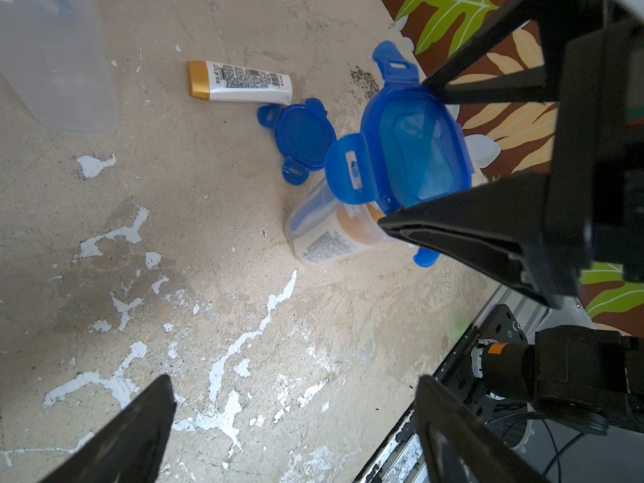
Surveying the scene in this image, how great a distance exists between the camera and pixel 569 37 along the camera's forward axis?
5.31 inches

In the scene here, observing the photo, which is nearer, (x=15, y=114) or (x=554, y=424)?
(x=15, y=114)

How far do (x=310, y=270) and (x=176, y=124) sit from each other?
0.209 meters

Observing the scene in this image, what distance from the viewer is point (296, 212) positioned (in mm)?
286

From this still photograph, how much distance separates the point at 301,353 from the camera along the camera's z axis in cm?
28.5

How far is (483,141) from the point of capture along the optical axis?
564mm

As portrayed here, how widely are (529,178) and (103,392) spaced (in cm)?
29.2

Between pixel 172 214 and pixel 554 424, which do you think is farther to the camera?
pixel 554 424

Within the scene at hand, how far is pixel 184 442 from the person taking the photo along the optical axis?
0.717 feet

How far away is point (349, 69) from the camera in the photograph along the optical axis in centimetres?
42.7

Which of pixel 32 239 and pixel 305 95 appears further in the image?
pixel 305 95

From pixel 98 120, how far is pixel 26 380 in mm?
209

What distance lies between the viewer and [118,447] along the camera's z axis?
61mm

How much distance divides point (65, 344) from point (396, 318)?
0.335 metres

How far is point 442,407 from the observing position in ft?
0.276

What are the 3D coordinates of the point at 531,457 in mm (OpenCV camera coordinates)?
(282, 275, 404)

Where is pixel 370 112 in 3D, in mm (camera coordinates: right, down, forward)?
(26, -66, 152)

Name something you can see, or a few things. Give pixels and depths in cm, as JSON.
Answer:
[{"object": "white bottle", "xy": [333, 244], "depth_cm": 24.1}]
